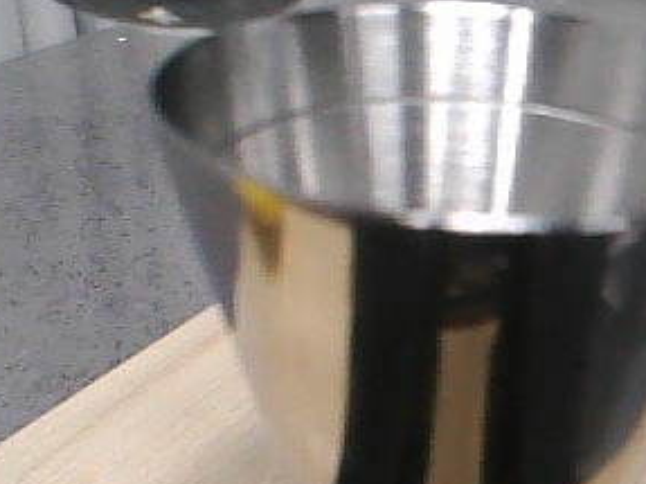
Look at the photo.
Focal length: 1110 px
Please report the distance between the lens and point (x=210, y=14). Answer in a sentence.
Point (x=210, y=14) is at a depth of 14.0 centimetres.
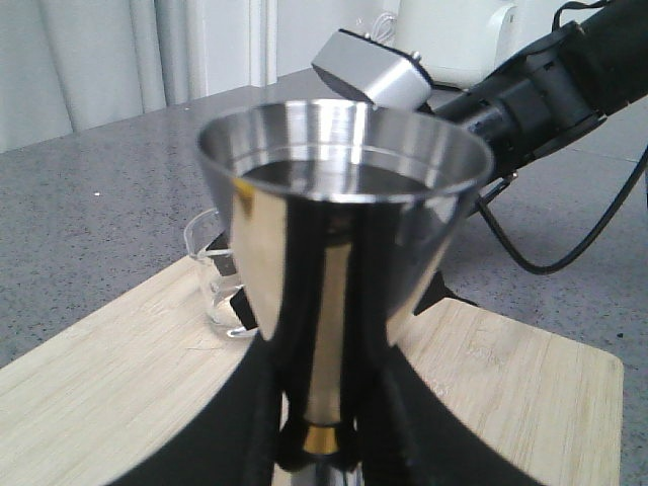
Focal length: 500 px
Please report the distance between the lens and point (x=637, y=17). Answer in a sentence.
Point (x=637, y=17) is at a depth of 26.5 centimetres.
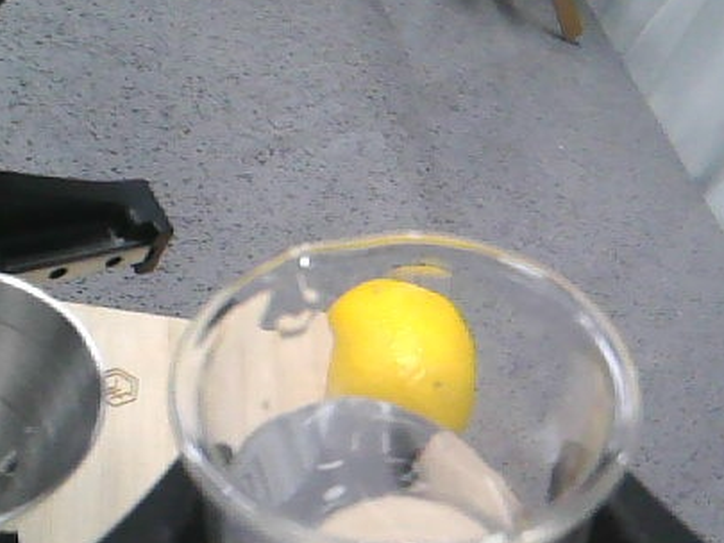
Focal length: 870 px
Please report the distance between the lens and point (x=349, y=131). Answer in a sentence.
Point (x=349, y=131) is at a depth of 55.3 centimetres.
